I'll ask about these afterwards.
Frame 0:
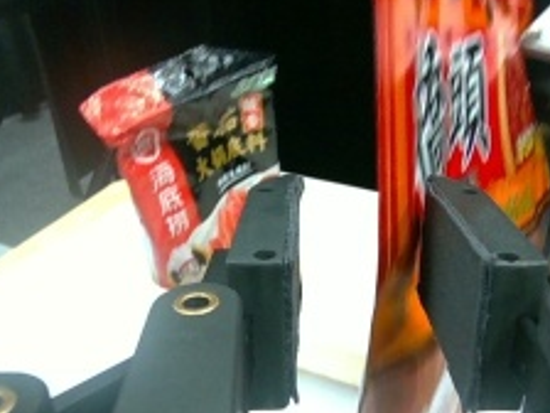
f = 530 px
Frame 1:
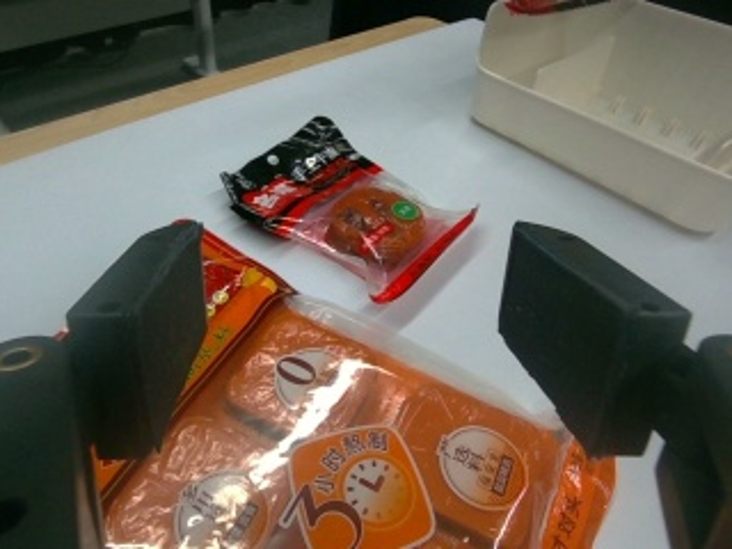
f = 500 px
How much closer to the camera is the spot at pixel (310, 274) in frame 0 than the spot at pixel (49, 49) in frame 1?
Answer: 1256 mm
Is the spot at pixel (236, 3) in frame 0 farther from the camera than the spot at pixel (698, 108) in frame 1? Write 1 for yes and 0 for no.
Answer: 1
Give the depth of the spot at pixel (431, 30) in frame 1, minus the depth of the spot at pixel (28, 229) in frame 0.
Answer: -1210 mm
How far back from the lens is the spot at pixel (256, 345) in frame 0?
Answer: 86 mm
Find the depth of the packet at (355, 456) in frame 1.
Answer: 202 mm
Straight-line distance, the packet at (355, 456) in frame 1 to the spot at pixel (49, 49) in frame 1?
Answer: 2174 mm
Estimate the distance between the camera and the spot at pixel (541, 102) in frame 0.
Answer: 231 mm
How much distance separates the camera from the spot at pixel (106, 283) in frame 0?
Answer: 520 mm
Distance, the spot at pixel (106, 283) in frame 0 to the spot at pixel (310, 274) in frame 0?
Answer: 193 mm
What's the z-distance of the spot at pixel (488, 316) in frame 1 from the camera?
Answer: 294 mm
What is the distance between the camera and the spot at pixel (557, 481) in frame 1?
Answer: 215 mm
